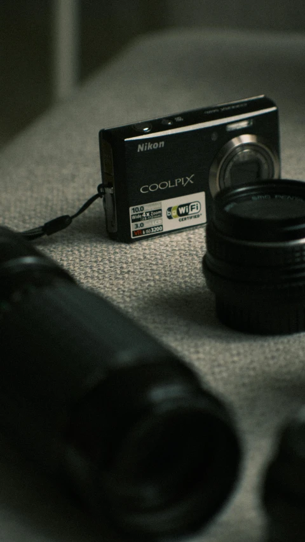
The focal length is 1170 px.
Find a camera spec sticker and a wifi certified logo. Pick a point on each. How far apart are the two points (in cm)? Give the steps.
Camera spec sticker: at (168, 215), depth: about 64.5 cm
Wifi certified logo: at (183, 210), depth: about 64.8 cm
Offset in the image plane: about 0.9 cm
Depth offset = 64.8 - 64.5 = 0.3 cm
Straight-line distance = sqrt(offset in the image plane^2 + depth offset^2) = sqrt(0.9^2 + 0.3^2) = 0.9 cm
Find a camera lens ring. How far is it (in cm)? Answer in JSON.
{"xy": [237, 152], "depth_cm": 64.4}
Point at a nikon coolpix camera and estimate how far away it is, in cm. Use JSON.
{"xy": [184, 165], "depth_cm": 63.9}
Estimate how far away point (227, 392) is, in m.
0.51
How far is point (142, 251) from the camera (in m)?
0.63
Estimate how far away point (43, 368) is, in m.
0.45
